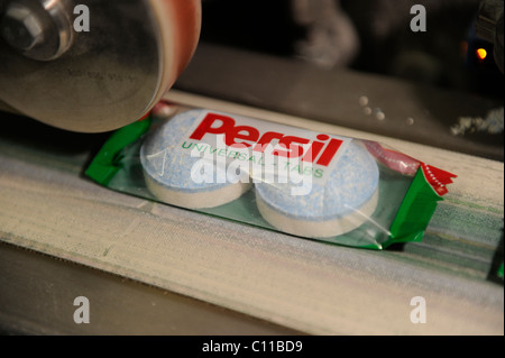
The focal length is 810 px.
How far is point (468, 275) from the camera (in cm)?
28.1
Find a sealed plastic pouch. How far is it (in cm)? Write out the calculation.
Pixel: (275, 176)
Endpoints: (103, 149), (433, 203)
Size in the image = √((433 − 103)² + (203 − 149)²) = 334 px
True size ≈ 12.4 cm
Distance = focal length × true size / size in the image = 810 × 12.4 / 334 = 30.1 cm
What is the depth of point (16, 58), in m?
0.288
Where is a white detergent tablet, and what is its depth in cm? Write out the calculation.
Pixel: (326, 198)
Endpoints: (266, 220), (378, 179)
Size in the image = √((378 − 266)² + (220 − 179)²) = 119 px
True size ≈ 4.3 cm
Distance = focal length × true size / size in the image = 810 × 4.3 / 119 = 29.3 cm
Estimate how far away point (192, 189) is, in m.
0.301
